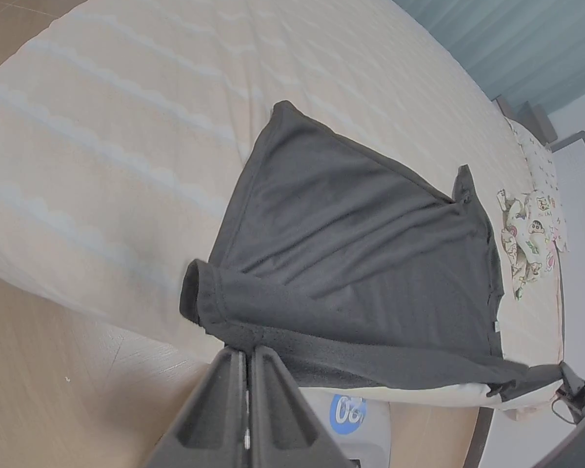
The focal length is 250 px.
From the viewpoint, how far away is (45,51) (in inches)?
5.89

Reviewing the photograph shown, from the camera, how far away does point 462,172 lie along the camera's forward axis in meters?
0.522

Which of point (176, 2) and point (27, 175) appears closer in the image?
point (27, 175)

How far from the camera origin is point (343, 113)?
14.02 inches

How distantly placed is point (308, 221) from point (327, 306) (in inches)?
3.44

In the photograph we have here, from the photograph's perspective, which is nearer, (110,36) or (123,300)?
(123,300)

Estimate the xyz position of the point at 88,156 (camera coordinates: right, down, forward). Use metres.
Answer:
(-0.173, -0.066, 0.167)

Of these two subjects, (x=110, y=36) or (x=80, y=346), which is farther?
(x=80, y=346)

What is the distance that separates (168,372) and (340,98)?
66.6 cm

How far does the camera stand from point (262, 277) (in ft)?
0.728

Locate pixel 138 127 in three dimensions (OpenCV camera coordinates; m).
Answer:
(-0.142, -0.101, 0.198)

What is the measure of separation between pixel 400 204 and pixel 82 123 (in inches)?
15.30

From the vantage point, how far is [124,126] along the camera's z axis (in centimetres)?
19.1

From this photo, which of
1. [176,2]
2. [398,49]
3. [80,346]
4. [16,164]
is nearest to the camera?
[16,164]

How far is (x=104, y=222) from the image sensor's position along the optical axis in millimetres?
166

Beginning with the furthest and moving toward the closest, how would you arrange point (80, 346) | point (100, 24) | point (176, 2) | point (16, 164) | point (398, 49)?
1. point (398, 49)
2. point (80, 346)
3. point (176, 2)
4. point (100, 24)
5. point (16, 164)

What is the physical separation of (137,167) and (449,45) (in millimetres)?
1868

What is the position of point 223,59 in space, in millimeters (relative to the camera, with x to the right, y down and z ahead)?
(-81, -225, 275)

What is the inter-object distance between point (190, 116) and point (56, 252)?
0.592 ft

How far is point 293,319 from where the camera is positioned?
177mm

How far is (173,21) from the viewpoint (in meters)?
0.251

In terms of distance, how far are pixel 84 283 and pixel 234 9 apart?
446 millimetres

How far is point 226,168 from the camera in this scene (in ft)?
0.775
